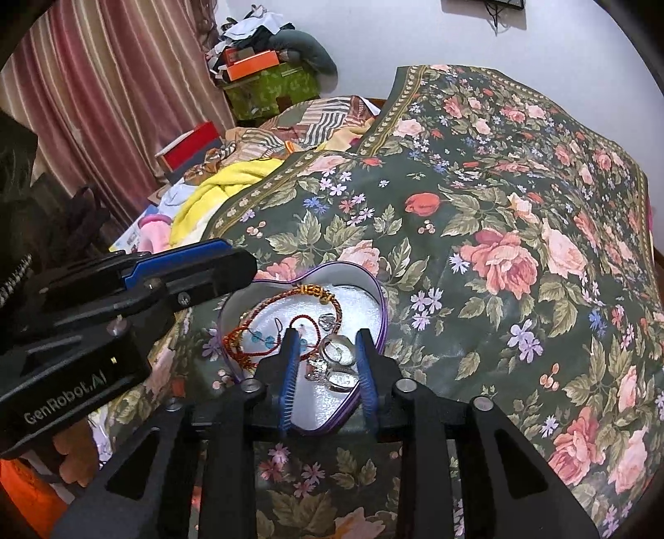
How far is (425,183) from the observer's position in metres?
0.19

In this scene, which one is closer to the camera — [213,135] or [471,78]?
[471,78]

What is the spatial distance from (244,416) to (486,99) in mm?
642

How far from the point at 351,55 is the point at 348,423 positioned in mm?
1611

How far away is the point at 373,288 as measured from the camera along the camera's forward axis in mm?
140

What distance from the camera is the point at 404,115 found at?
0.38 metres

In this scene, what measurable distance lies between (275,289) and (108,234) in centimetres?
167.3

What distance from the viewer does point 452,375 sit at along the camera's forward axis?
0.421 feet

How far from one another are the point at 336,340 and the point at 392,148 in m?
0.35

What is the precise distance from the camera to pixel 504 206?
6.42 inches

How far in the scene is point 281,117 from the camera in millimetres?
878

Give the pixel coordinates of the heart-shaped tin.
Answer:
(380, 307)

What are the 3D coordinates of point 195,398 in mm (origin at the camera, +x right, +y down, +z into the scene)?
(-85, 83, 141)

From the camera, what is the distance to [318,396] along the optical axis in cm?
11.4

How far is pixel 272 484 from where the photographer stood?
4.20 inches

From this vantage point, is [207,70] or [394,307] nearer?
[394,307]

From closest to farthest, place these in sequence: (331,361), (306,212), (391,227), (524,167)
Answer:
(331,361), (391,227), (306,212), (524,167)

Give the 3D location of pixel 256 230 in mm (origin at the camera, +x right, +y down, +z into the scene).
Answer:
(-58, -38, 217)
